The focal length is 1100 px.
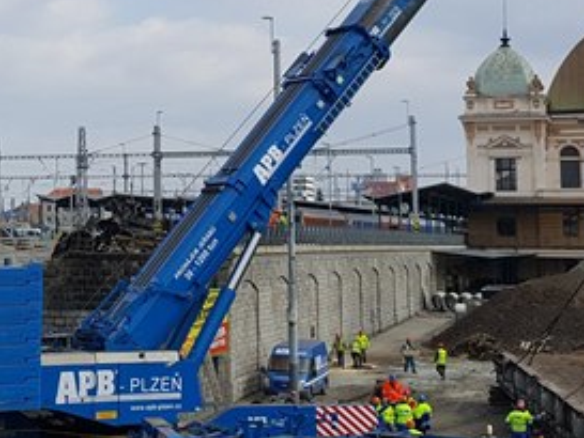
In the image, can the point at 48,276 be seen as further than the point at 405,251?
No

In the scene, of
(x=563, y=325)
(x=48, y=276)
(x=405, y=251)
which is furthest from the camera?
(x=405, y=251)

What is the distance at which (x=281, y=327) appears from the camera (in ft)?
133

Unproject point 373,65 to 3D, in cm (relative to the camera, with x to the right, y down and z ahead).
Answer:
(166, -314, 2222)

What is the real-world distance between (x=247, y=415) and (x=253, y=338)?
1640cm

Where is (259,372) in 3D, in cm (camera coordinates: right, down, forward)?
(-106, 519, 3752)

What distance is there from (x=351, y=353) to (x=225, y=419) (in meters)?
26.4

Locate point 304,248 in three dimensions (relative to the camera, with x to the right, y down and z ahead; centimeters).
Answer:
(54, 122, 4512)

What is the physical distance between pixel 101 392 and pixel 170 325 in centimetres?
175

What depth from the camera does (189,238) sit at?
20.3 meters

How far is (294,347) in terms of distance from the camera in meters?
30.0

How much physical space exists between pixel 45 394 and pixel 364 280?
38.3 metres

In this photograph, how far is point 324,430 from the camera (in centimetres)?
2070

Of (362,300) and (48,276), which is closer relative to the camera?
(48,276)

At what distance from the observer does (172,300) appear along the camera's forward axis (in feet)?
66.8

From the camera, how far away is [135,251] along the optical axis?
33.6 metres

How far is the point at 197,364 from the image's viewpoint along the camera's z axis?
818 inches

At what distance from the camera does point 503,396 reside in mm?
34099

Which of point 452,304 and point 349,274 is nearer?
point 349,274

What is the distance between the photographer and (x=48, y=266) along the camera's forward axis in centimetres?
3416

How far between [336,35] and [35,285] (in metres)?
7.72

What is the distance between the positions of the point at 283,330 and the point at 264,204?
65.8ft

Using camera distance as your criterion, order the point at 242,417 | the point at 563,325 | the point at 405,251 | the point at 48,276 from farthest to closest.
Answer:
the point at 405,251 > the point at 563,325 > the point at 48,276 > the point at 242,417
